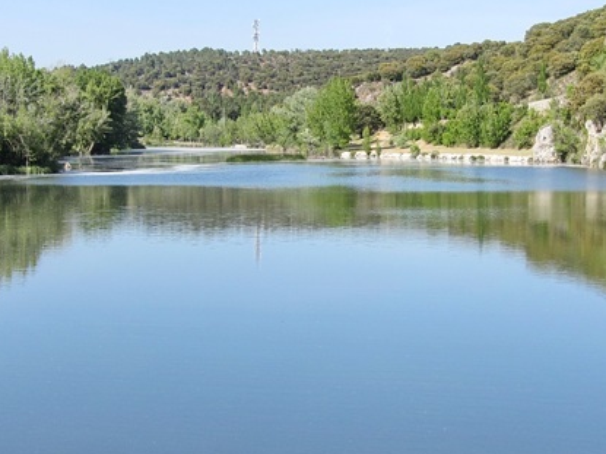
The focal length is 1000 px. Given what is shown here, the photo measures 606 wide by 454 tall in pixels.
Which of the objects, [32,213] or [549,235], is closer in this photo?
[549,235]

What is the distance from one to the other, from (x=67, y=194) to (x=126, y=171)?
23818 millimetres

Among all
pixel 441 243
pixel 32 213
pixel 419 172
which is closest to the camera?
pixel 441 243

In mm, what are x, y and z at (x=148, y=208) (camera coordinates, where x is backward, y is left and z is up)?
(-38524, 5968, 737)

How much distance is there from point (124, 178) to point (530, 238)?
35.7 metres

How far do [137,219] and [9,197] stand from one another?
40.5ft

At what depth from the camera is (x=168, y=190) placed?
1924 inches

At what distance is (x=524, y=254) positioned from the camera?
25.3 metres

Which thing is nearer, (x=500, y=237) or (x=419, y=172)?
(x=500, y=237)

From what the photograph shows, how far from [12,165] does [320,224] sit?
41.4 metres

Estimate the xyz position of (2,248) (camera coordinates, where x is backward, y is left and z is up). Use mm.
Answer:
(-25768, 7761, -562)

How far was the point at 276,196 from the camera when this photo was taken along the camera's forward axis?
148 ft

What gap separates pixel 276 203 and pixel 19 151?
3427cm

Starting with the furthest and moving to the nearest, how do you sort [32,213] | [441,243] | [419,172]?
[419,172] → [32,213] → [441,243]

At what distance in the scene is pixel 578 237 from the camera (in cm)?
2918

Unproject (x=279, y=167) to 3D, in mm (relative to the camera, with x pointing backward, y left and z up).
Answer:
(-79263, 1854, 4757)

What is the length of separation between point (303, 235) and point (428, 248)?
435cm

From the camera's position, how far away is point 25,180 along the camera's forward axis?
58648 millimetres

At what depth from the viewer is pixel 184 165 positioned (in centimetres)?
7949

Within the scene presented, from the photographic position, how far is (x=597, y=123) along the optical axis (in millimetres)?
78325

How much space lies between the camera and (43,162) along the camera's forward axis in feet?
230

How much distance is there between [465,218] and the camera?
34.6 metres
